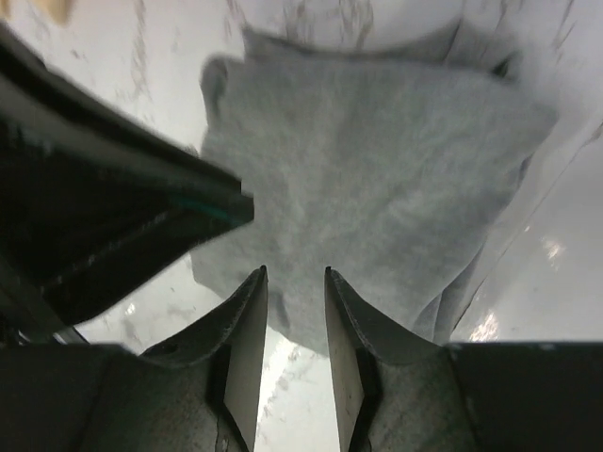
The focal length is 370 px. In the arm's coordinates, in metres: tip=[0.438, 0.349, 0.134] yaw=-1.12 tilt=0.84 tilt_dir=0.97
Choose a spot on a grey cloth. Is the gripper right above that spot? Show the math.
Grey cloth: at (380, 165)
Spot straight below the gripper: (355, 246)
Gap right in the image ~ 0.011 m
Gap up in the image ~ 0.046 m
Image right, in the arm's axes = (cos(yaw), sin(yaw)) = (cos(-1.12), sin(-1.12)) = (0.436, -0.900)
Image up, in the arm's axes = (-sin(yaw), cos(yaw)) = (0.900, 0.436)
Move = gap right * image right + gap up * image up = 0.011 * (0.436, -0.900) + 0.046 * (0.900, 0.436) = (0.046, 0.010) m
Target = tip + move = (0.438, 0.349) + (0.046, 0.010) = (0.484, 0.359) m
Distance to move = sqrt(0.046**2 + 0.010**2) = 0.047 m
Lined up (within 0.02 m)? 0.047 >= 0.02, so no
